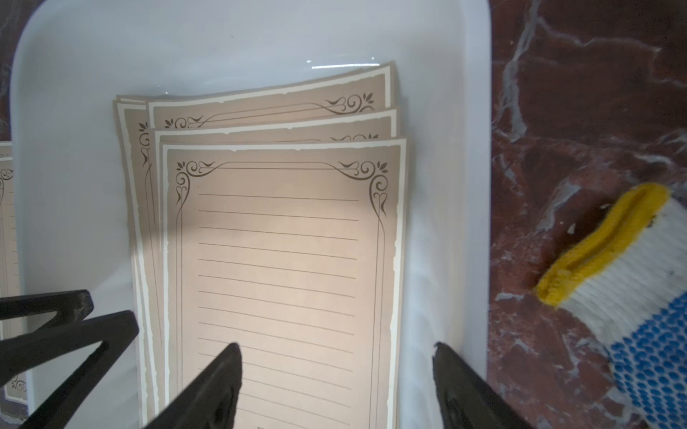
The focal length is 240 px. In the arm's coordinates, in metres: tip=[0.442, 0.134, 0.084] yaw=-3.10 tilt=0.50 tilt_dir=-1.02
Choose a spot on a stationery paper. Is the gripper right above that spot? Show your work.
Stationery paper: pixel (282, 219)
Where the gripper would land: (363, 295)
Gap right in the image ≈ -0.058 m
Gap up in the image ≈ 0.045 m
Image right, in the arm's axes = (cos(yaw), sin(yaw)) = (cos(-3.10), sin(-3.10)) = (-0.999, -0.042)
Image up, in the arm's axes = (-sin(yaw), cos(yaw)) = (0.042, -0.999)
Move = gap right · image right + gap up · image up = -0.058 · (-0.999, -0.042) + 0.045 · (0.042, -0.999) = (0.060, -0.043) m
Goal = tip + move = (0.442, 0.134) + (0.060, -0.043) = (0.502, 0.091) m
Distance to move = √(0.060² + (-0.043)²) = 0.074 m
Lined up (within 0.02 m)? 0.074 ≥ 0.02, so no
